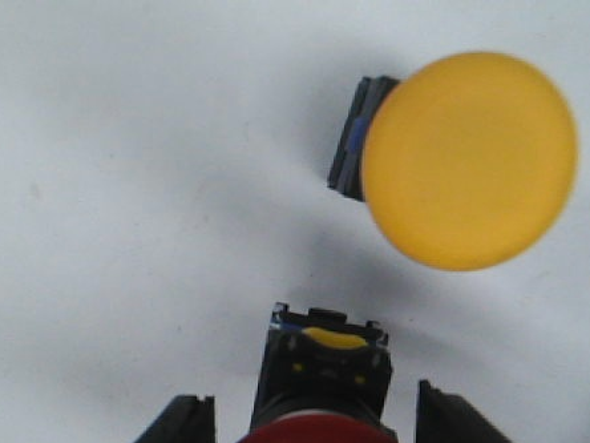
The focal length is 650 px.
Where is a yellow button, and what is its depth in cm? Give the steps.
Location: (469, 152)
Endpoints: (377, 223), (562, 99)
Size in the image = √((562 − 377)² + (223 − 99)²) = 223 px
Real size ≈ 3.7 cm
Depth = focal length × real size / size in the image = 650 × 3.7 / 223 = 10.8 cm
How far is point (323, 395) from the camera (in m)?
0.14
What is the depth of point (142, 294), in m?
0.20
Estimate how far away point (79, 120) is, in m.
0.18
